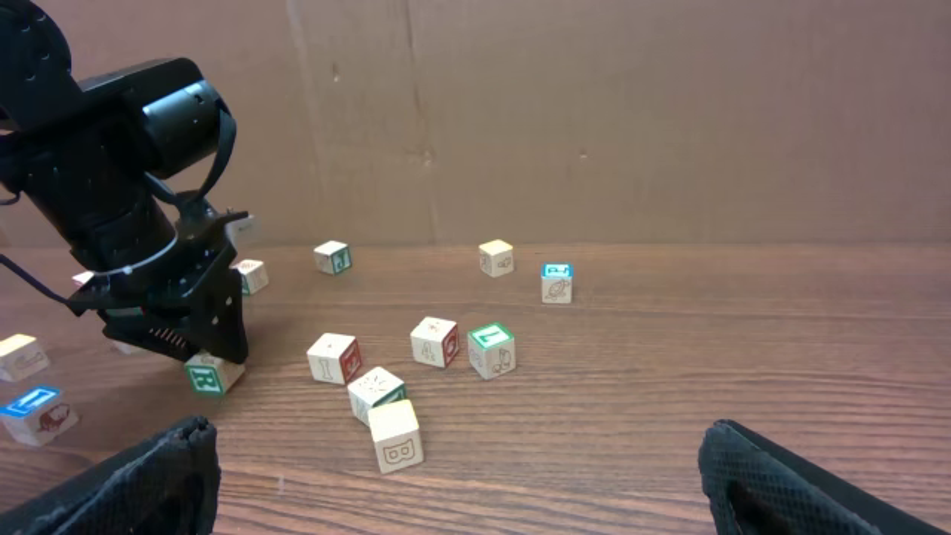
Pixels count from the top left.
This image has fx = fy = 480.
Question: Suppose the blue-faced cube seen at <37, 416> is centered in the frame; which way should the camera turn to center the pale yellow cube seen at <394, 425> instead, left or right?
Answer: right

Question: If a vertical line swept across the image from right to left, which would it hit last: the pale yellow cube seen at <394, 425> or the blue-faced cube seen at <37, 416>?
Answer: the blue-faced cube

